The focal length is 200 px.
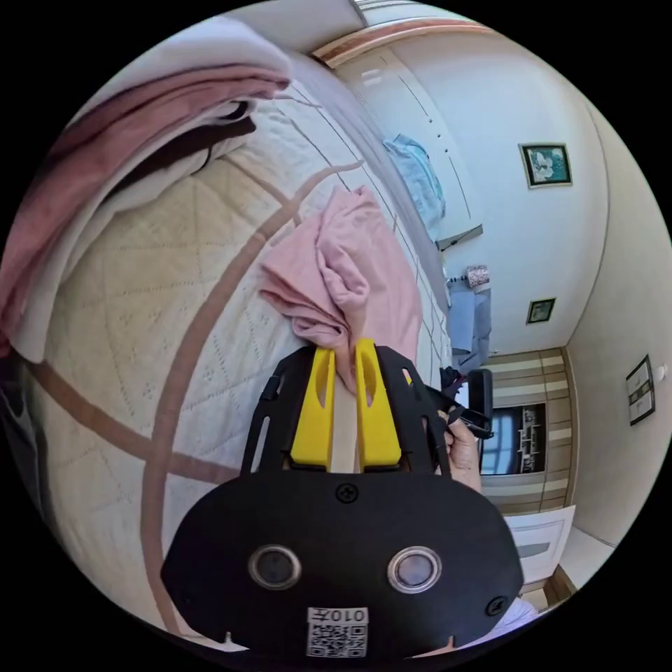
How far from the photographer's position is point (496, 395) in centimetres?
298.3

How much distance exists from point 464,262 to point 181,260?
2616 millimetres

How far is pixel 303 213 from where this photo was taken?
0.21 m

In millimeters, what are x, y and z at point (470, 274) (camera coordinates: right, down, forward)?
(1523, -787, 1881)

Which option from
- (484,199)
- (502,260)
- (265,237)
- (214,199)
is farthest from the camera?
(502,260)

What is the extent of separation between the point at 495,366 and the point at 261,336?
4552 mm

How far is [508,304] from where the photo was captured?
2.22m

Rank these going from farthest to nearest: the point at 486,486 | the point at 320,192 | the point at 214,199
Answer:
the point at 486,486
the point at 320,192
the point at 214,199

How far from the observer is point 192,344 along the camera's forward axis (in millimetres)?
111

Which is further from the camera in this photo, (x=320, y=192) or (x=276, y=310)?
(x=320, y=192)

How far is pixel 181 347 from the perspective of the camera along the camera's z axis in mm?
104

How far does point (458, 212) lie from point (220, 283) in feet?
7.27

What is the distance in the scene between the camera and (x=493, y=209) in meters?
1.31

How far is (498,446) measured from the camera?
99.64 inches

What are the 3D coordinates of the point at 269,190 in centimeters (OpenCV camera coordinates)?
(-7.6, -16.8, 17.1)

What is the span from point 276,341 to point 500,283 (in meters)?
2.98

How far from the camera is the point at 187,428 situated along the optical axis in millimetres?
98

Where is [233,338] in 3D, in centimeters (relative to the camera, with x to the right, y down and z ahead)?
(-7.9, -0.3, 13.6)

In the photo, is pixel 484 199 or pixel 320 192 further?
pixel 484 199

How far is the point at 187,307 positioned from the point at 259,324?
60 mm

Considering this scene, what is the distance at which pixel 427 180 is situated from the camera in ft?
3.35

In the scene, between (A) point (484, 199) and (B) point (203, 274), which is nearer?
(B) point (203, 274)
